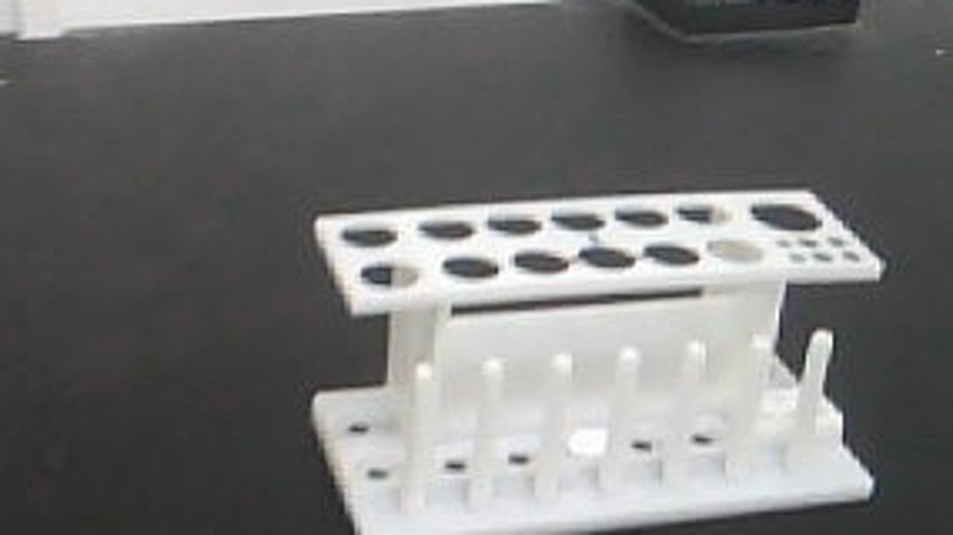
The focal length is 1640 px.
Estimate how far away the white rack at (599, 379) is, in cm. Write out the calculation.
Actual span ≈ 13.6 cm
Endpoints: (586, 199), (611, 525)
Apparent span = √((611 - 586)² + (525 - 199)²) = 327 px
Distance from the camera = focal length · actual span / apparent span = 1640 · 13.6 / 327 = 68.2 cm
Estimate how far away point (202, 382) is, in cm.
71.9
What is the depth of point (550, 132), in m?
0.99
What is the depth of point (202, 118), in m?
0.97
